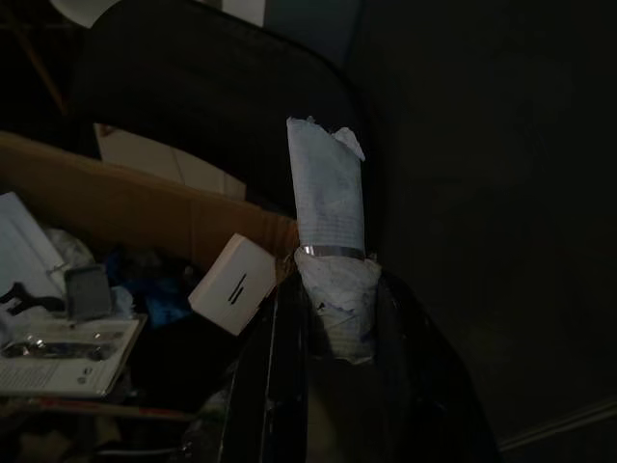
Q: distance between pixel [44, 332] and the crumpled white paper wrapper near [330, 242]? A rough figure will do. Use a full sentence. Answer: A straight line from pixel [44, 332] to the crumpled white paper wrapper near [330, 242] would be 45 cm long.
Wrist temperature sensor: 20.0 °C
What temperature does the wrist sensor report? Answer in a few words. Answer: 20.0 °C
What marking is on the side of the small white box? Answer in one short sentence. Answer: It has two short, dark parallel lines on it.
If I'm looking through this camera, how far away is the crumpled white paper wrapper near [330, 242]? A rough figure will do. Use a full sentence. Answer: The crumpled white paper wrapper near [330, 242] is at a depth of 9 cm.
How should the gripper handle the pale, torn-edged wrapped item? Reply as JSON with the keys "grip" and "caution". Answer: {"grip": "light and steady", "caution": "the wrapping has ragged edges and could tear further"}
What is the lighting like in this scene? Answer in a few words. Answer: Very dim, mostly in shadow
